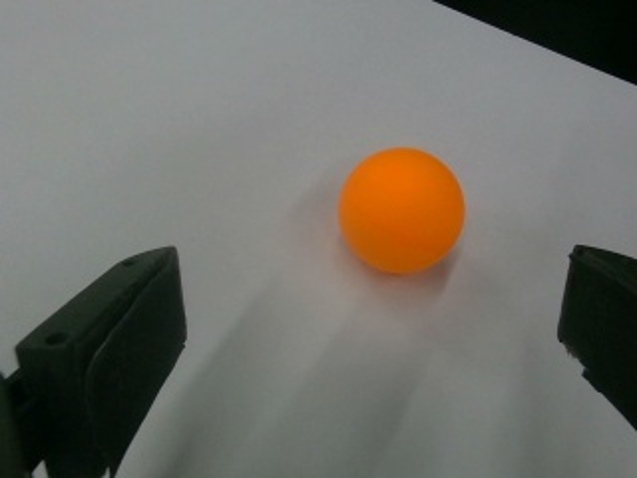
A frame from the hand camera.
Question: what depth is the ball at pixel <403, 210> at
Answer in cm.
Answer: 12.4 centimeters.

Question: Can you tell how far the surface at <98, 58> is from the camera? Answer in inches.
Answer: 7.8 inches.

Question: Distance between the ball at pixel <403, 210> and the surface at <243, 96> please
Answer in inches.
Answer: 4.2 inches.

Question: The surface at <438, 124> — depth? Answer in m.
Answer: 0.201 meters.

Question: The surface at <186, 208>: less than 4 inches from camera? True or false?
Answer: False.

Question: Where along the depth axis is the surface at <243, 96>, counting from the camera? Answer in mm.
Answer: 195 millimeters.

